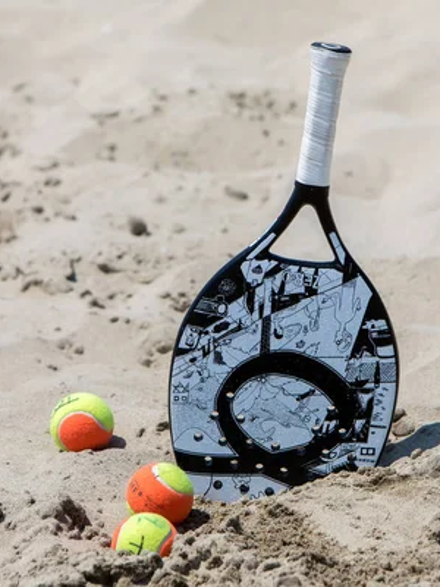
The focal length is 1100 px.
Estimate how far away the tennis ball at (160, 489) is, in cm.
223.8
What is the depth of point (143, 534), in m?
2.107
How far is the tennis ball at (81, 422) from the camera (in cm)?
249.8
